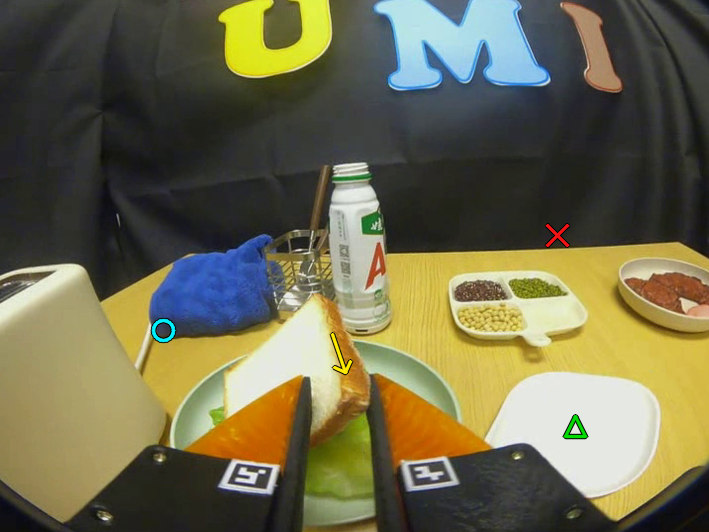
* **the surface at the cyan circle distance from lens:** 33.9 cm
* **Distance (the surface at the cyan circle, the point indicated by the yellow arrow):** 31.4 cm
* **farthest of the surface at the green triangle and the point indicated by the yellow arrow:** The surface at the green triangle
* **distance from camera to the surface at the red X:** 59.6 cm
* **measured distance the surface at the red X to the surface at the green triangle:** 54.9 cm
